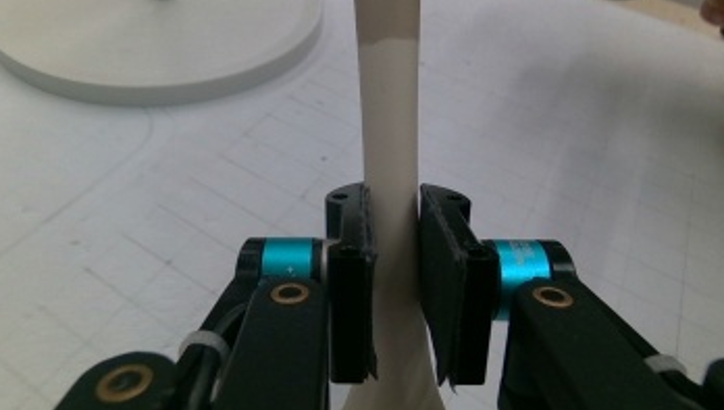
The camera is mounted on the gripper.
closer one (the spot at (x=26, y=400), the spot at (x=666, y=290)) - the spot at (x=26, y=400)
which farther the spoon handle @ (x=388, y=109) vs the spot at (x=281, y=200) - the spot at (x=281, y=200)
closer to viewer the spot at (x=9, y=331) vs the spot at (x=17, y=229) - the spot at (x=9, y=331)
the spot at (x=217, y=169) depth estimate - 21 cm
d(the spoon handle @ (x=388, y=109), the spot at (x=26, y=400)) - 15 cm
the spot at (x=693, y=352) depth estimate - 18 cm
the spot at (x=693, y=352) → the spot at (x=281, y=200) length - 18 cm
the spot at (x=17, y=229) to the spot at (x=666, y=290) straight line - 28 cm
